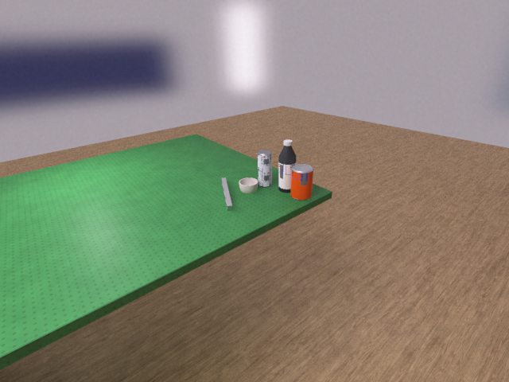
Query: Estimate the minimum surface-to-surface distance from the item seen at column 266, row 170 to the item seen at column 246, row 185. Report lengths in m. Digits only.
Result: 0.011
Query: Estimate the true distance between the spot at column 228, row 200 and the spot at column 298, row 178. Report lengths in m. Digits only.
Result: 0.245
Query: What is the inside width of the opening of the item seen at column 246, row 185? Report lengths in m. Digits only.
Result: 0.065
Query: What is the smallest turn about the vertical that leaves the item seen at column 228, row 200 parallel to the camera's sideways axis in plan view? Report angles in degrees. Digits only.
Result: 79
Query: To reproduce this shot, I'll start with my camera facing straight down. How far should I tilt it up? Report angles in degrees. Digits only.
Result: 62
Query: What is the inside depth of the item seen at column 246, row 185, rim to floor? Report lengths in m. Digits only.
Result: 0.030
